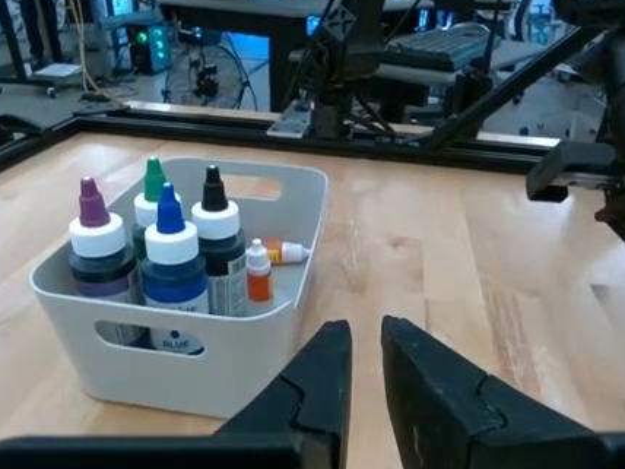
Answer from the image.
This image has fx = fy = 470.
Q1. How far left or right should I steer the arm to line up with the small orange bottle located at (259, 269)? Report lengths in cm. Roughly is fine. Tell me briefly.
A1. Looks like 5 cm to the left.

